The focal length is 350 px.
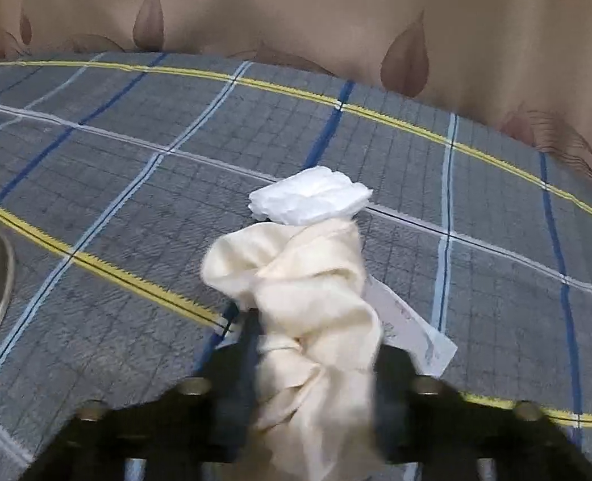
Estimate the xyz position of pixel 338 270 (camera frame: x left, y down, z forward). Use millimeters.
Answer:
(-14, 10, 118)

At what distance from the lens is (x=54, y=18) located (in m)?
0.34

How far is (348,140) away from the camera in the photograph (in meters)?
0.27

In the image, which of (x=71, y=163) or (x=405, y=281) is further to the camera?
(x=71, y=163)

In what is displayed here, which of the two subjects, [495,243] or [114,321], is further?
[495,243]

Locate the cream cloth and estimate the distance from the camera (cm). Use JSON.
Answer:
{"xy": [307, 299], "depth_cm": 10.8}

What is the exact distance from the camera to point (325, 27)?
11.36 inches

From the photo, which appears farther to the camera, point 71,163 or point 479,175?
point 479,175

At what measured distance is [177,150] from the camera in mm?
246

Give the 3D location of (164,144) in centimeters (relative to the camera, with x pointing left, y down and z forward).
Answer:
(10.2, -7.3, 25.0)

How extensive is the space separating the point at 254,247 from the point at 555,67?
1.069ft

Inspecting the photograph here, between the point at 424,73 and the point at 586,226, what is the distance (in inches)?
8.48

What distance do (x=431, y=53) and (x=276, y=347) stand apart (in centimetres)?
29.7

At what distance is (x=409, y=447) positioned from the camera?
0.07m

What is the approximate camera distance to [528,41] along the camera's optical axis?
228 mm

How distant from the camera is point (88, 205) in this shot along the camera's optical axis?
20.3 centimetres

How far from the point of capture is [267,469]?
0.08m

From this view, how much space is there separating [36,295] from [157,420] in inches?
5.71
